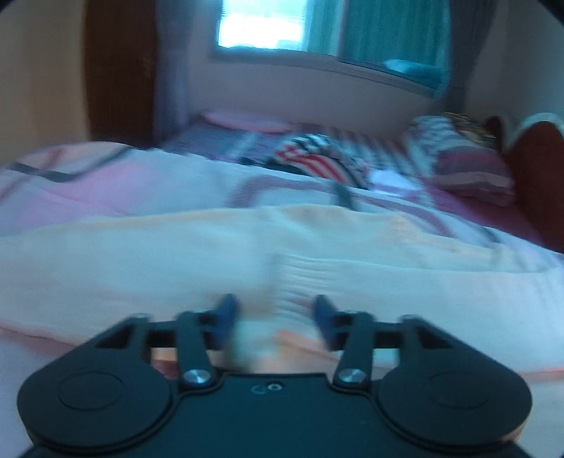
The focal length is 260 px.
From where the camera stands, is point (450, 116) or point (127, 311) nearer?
point (127, 311)

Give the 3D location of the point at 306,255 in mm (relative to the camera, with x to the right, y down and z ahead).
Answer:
(25, 13, 211)

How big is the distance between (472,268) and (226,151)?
1063 millimetres

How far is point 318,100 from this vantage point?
1.56m

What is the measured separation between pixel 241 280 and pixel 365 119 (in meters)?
1.75

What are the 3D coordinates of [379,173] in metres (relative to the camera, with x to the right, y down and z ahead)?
(0.420, -0.266, 0.980)

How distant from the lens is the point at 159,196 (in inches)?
10.33

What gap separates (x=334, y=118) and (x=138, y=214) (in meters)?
1.67

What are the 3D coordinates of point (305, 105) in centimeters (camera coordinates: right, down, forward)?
(20.1, -89.0, 159.2)

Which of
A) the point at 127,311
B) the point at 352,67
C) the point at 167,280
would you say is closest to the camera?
the point at 127,311

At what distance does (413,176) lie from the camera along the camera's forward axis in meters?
1.12

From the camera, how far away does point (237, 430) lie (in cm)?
4.4

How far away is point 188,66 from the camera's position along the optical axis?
1.49 metres

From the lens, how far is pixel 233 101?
1.62m

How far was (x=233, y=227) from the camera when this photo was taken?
9.07 inches

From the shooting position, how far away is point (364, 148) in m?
1.33

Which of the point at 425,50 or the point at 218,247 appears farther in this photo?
the point at 425,50

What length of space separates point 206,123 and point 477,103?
6.198ft

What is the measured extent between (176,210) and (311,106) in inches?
64.09

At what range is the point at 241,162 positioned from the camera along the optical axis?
90.1 cm

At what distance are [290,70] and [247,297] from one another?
5.665 ft

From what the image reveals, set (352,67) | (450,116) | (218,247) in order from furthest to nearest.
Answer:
(352,67), (450,116), (218,247)

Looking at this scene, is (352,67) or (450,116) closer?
(450,116)
